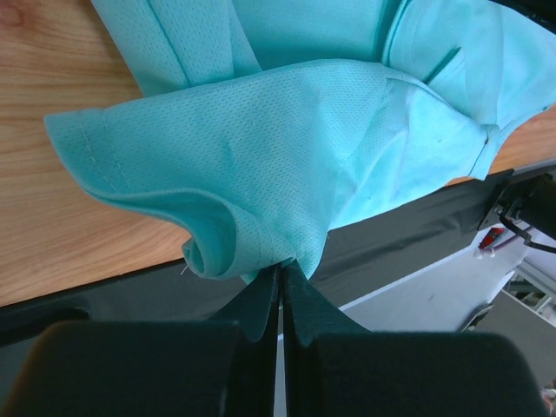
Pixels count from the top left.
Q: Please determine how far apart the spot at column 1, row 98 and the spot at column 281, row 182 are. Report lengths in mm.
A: 94
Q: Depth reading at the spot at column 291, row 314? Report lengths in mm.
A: 79
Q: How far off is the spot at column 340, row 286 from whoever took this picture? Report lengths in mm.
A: 305
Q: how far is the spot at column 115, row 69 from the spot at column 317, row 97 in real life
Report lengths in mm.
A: 76
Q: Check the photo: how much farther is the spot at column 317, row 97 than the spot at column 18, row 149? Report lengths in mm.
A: 28
